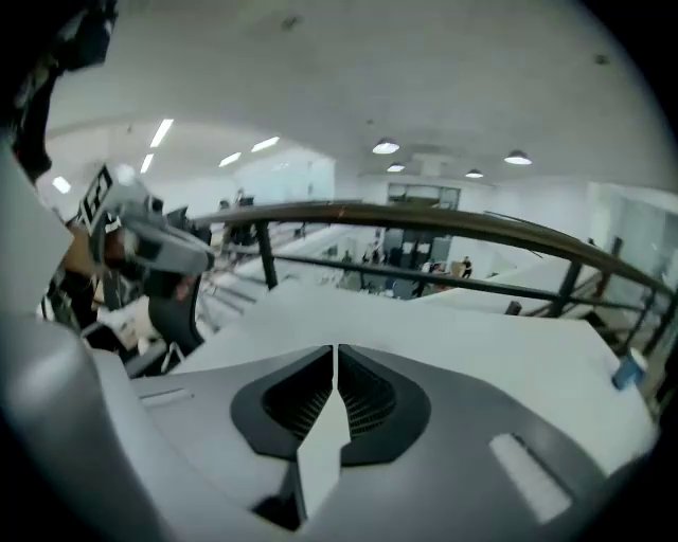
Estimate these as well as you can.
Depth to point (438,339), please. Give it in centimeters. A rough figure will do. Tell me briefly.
32cm, roughly.
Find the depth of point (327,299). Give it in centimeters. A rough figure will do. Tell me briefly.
47cm from the camera.
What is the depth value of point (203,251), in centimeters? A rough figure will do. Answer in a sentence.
Its depth is about 13cm.
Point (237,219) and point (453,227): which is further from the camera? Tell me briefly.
Looks like point (237,219).
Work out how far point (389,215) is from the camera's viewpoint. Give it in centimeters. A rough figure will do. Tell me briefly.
47cm or so.
